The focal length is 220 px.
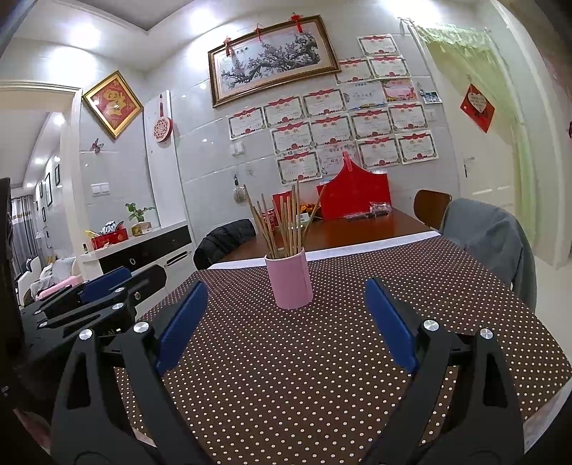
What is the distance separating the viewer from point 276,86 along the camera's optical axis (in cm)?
132.5

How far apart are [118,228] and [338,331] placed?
1.365m

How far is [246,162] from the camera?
1.482 meters

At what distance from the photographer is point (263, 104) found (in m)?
1.374

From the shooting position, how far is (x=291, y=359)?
10.49 inches

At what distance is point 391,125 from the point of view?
3.992 ft

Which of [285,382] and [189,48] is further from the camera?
[189,48]

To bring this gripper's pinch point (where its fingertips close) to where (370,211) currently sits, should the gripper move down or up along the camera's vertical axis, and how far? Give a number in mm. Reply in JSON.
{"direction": "up", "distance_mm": 87}

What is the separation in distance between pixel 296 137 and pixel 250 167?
378mm

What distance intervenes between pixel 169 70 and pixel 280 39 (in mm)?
1058

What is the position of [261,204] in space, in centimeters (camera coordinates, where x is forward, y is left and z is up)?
(151.0, 17.8, 11.4)

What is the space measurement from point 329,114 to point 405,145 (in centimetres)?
53.6

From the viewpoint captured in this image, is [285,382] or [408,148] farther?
[408,148]

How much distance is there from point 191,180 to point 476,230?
1.771 metres

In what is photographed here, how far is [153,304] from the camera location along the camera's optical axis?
1143mm

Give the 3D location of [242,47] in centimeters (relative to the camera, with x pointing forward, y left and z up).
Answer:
(129.3, 34.4, 133.4)

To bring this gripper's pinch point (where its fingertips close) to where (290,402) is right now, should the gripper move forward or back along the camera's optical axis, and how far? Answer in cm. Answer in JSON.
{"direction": "forward", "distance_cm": 5.8}

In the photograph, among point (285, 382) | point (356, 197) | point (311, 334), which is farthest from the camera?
point (356, 197)

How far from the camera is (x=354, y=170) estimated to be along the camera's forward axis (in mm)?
1136

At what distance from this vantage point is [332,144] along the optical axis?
4.369 ft

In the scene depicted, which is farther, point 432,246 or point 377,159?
point 377,159

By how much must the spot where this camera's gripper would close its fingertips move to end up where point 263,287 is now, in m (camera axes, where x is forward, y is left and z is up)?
(0.406, 0.060, -0.132)

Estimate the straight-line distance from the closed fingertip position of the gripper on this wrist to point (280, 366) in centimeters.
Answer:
20.8

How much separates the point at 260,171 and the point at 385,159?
2.722 feet

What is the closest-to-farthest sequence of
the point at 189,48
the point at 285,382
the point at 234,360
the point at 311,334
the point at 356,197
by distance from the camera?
the point at 285,382
the point at 234,360
the point at 311,334
the point at 356,197
the point at 189,48

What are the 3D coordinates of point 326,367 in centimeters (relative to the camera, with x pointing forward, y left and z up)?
(23.9, -5.1, -19.2)

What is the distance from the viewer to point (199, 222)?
1661mm
